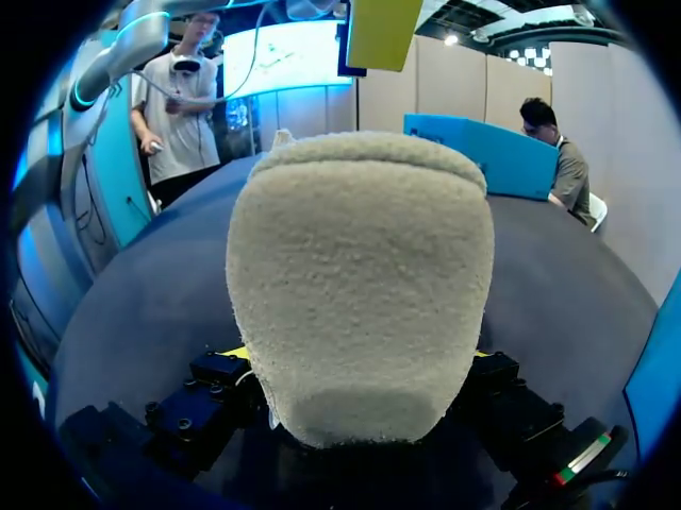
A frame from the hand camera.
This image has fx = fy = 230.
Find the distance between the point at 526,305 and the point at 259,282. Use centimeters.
Approximately 20.4 centimeters.
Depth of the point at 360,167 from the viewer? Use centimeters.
It's about 4.4 centimeters away.
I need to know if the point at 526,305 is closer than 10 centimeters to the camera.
No.
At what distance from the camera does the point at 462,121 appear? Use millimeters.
Looks like 303 millimeters.
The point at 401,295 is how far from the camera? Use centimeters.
Around 4.8 centimeters.
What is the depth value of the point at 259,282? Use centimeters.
4.9 centimeters, roughly.
